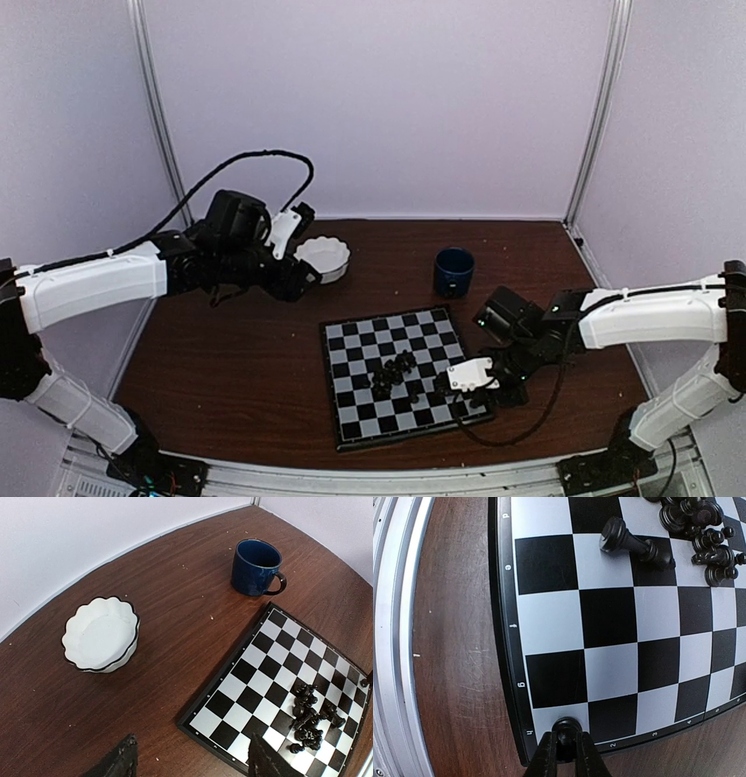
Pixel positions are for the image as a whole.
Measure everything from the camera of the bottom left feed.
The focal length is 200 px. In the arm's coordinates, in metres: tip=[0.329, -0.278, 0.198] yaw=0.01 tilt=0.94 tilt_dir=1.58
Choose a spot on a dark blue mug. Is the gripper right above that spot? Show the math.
Dark blue mug: pixel (255, 567)
Spot straight below the gripper: (193, 744)
Gap right in the picture ≈ 0.105 m
Gap up in the picture ≈ 0.263 m
Picture right, in the arm's axes = (cos(yaw), sin(yaw)) = (cos(0.01), sin(0.01)) = (1.000, 0.010)
Picture up, in the arm's axes = (-sin(yaw), cos(yaw)) = (-0.010, 1.000)
Move = gap right × picture right + gap up × picture up = 0.105 × (1.000, 0.010) + 0.263 × (-0.010, 1.000) = (0.102, 0.264) m
Goal = tip + move = (0.329, -0.278) + (0.102, 0.264) = (0.431, -0.014) m
Distance to move = √(0.102² + 0.264²) = 0.283 m
Lined up (within 0.02 m)? 0.283 ≥ 0.02, so no
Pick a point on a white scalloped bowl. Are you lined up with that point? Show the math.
White scalloped bowl: pixel (100, 634)
Spot straight below the gripper: (193, 744)
Gap right in the picture ≈ -0.165 m
Gap up in the picture ≈ 0.173 m
Picture right, in the arm's axes = (cos(yaw), sin(yaw)) = (cos(0.01), sin(0.01)) = (1.000, 0.010)
Picture up, in the arm's axes = (-sin(yaw), cos(yaw)) = (-0.010, 1.000)
Move = gap right × picture right + gap up × picture up = -0.165 × (1.000, 0.010) + 0.173 × (-0.010, 1.000) = (-0.167, 0.171) m
Goal = tip + move = (0.329, -0.278) + (-0.167, 0.171) = (0.162, -0.107) m
Distance to move = √((-0.167)² + 0.171²) = 0.239 m
Lined up (within 0.02 m)? 0.239 ≥ 0.02, so no
